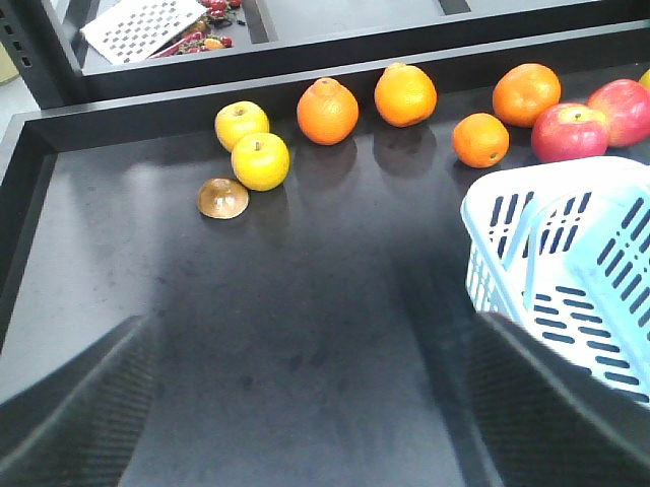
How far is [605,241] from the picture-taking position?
55.7cm

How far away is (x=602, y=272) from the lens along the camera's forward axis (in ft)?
1.86

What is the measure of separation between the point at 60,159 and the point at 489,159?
64.5cm

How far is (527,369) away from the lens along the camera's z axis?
9.3 centimetres

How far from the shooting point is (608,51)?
83.7 cm

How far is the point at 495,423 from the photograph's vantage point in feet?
0.35

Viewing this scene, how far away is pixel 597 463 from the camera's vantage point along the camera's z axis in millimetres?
73

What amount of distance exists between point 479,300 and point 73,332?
0.46 meters

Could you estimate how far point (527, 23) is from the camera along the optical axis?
0.89 meters

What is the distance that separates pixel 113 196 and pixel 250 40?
1.503ft

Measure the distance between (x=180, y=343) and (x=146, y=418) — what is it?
0.278 ft

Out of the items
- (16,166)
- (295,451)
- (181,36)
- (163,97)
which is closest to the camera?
(295,451)

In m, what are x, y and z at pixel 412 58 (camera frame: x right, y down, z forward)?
(0.157, -0.263, 0.799)

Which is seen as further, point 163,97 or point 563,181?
point 163,97

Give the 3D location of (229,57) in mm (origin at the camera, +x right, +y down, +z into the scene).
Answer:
(-141, -277, 839)

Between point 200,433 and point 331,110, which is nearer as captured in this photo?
point 200,433

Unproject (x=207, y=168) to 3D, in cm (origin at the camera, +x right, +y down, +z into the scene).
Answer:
(-16.1, -8.2, 76.0)

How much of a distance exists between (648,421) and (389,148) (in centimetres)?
70.5

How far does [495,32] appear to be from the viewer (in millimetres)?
890

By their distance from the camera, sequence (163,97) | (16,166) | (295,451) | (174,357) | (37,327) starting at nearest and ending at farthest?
(295,451)
(174,357)
(37,327)
(16,166)
(163,97)

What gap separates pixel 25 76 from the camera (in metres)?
0.73

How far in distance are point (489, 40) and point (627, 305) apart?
21.62 inches

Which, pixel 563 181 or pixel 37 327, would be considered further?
pixel 37 327
